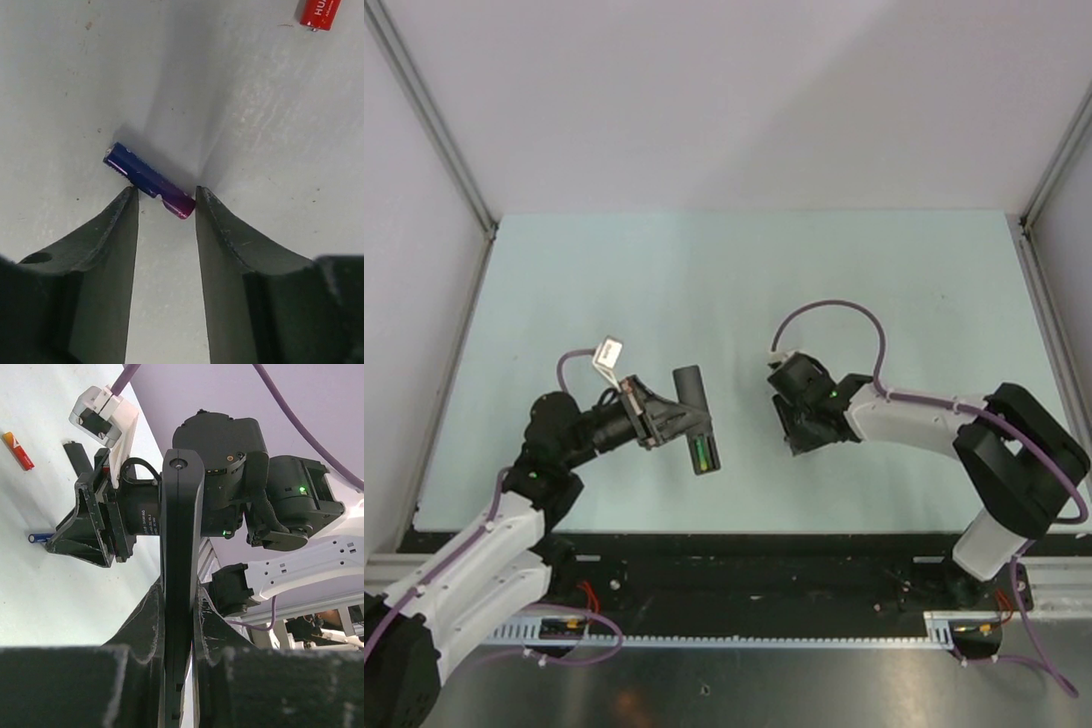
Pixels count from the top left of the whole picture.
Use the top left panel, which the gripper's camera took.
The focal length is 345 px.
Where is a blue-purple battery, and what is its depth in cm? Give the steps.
Position in the image: (147, 180)
Endpoints: (109, 150), (192, 213)
Size in pixels = sqrt((192 - 109)**2 + (213 - 150)**2) = 104 px
Actual size ~ 4.4 cm
Depth = focal length * actual size / size in pixels = 345 * 4.4 / 104 = 14.6 cm
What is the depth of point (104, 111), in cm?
13.6
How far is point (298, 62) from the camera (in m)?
0.126
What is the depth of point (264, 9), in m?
0.119
